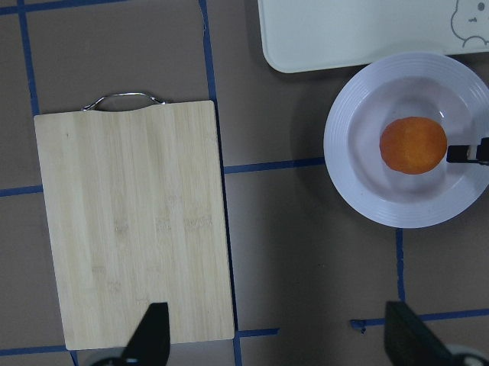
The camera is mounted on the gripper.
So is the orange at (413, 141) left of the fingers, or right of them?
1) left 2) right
2
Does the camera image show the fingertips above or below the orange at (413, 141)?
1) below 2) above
1
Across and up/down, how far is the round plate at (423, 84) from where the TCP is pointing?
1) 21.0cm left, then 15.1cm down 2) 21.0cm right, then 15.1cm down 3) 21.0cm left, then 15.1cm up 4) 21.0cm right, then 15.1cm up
4
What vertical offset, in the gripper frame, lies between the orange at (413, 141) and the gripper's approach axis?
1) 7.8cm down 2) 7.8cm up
2
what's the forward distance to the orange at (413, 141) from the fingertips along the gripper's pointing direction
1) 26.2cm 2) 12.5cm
1
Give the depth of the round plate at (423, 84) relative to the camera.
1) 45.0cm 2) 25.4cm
1
